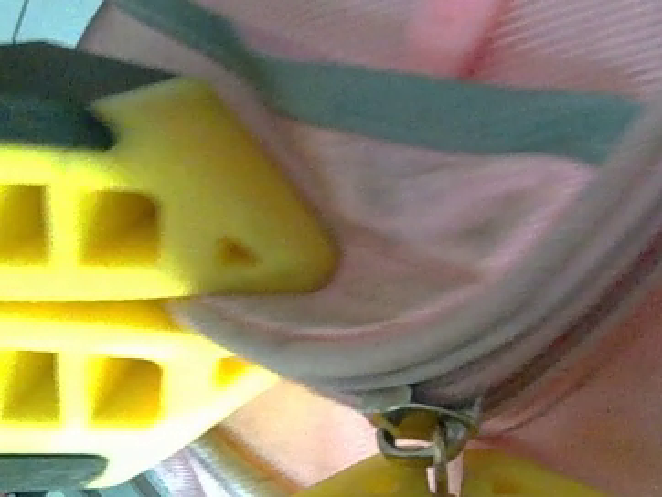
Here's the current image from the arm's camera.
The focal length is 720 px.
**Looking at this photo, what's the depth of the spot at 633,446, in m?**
0.092

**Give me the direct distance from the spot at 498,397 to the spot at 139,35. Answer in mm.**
100

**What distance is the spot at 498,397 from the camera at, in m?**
0.089

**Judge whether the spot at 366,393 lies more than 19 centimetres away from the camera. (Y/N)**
N

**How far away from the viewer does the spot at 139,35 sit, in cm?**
14.5

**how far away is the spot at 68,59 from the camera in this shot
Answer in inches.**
4.4

